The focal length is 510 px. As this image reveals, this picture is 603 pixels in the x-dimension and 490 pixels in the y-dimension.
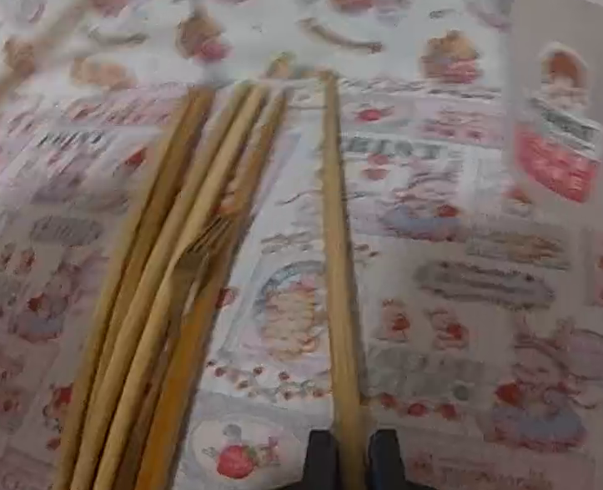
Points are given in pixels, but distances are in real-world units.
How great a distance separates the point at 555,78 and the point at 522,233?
5.8cm

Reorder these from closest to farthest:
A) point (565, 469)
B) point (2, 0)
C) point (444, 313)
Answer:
point (565, 469)
point (444, 313)
point (2, 0)

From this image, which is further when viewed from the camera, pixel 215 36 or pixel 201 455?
pixel 215 36

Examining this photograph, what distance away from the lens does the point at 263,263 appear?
0.584ft

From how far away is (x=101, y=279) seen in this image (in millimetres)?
187

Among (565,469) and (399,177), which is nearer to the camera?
(565,469)

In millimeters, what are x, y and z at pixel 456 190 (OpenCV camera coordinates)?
(59, -22, 190)

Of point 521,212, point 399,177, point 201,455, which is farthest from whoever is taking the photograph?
point 399,177

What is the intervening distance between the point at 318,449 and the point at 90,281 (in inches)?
4.82

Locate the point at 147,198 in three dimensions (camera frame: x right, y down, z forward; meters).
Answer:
(-0.065, -0.021, 0.210)

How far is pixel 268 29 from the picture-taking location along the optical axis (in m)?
0.249

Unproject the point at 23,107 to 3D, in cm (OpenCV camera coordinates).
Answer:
(-19.8, -10.3, 31.7)

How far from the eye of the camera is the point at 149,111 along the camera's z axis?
0.270 m

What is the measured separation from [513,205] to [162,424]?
14.4 cm

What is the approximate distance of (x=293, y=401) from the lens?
0.140 metres

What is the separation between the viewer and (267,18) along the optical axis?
0.802 ft

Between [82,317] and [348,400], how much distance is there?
0.340ft

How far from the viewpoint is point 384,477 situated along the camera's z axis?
92 millimetres

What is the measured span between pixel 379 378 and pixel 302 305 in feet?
0.120

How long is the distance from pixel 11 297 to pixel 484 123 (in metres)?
0.220

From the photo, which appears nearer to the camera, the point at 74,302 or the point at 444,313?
the point at 444,313

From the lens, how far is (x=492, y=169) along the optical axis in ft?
0.644

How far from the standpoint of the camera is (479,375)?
0.136 metres
